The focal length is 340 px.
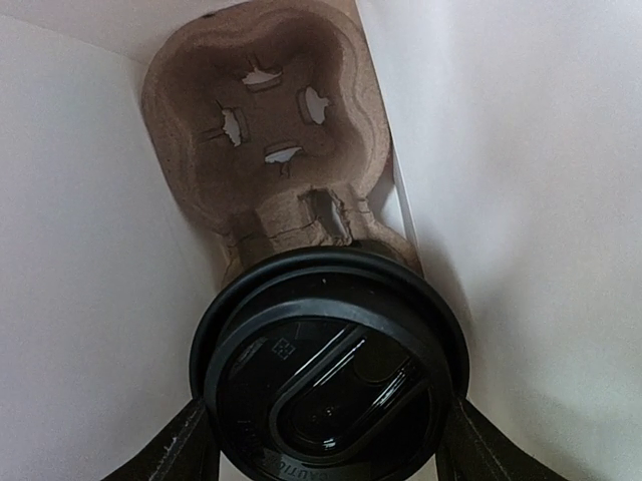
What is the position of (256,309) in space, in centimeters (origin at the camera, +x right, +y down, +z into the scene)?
(-1.7, 1.8, 8.4)

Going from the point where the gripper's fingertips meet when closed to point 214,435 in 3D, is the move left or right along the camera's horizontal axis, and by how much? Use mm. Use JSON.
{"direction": "left", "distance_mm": 34}

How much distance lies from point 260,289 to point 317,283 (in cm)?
1.6

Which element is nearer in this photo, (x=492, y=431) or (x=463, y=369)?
(x=492, y=431)

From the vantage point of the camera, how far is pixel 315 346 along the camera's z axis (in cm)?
8.5

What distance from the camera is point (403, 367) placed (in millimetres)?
85

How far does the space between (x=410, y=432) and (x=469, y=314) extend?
49 mm

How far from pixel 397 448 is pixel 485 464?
3.2cm

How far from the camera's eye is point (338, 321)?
0.272 ft

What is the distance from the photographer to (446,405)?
0.276 feet

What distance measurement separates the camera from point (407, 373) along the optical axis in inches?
3.33

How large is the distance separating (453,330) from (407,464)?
45 mm

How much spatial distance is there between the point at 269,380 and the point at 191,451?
30mm

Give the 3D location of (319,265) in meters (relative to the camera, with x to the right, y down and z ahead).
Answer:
(-0.001, 0.007, 0.094)

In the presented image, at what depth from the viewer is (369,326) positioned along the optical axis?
81mm

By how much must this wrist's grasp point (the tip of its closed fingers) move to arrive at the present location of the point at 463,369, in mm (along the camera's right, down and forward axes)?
(43, -12, 2)

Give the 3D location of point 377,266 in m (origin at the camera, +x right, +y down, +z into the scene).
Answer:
(0.015, 0.008, 0.093)

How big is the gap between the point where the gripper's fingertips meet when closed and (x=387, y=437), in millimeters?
20

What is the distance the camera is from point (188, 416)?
0.079 m

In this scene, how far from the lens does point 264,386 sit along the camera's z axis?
0.087 meters

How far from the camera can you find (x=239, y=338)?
0.082 m

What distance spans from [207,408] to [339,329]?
46 mm

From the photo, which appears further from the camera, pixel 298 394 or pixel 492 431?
pixel 298 394
